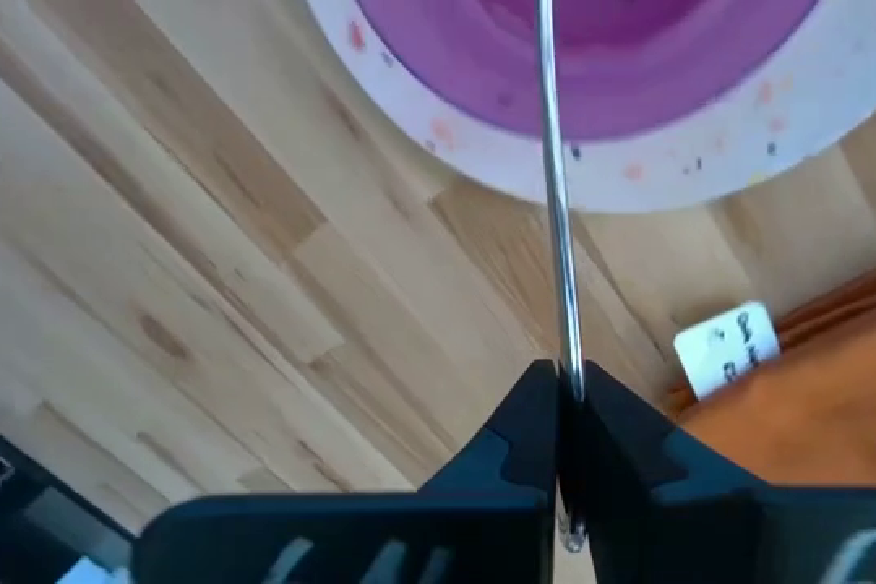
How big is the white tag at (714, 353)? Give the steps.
Physical span ≈ 3.7 cm
Edges: (683, 369), (771, 325)
Span in the image = √((771 − 683)² + (369 − 325)²) = 98 px
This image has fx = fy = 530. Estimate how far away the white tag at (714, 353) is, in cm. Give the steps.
Depth = focal length × physical span ÷ span in the image = 530 × 3.7 ÷ 98 = 20.0 cm
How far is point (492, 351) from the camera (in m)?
0.249
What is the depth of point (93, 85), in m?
0.229
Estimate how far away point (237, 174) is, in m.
0.234
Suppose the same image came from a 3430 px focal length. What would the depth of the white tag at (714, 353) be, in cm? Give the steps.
Depth = focal length × physical span ÷ span in the image = 3430 × 3.7 ÷ 98 = 129.5 cm
